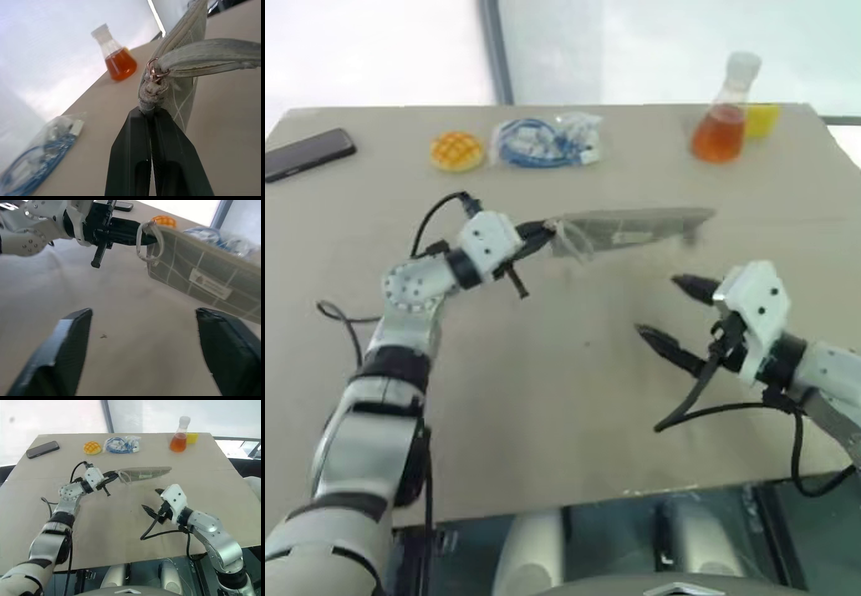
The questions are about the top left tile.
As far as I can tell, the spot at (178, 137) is 6.7 cm from the camera.
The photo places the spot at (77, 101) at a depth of 61.2 cm.
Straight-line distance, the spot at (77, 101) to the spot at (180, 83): 55.9 cm.
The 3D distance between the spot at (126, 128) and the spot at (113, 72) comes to 47.7 cm.
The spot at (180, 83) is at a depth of 10.6 cm.
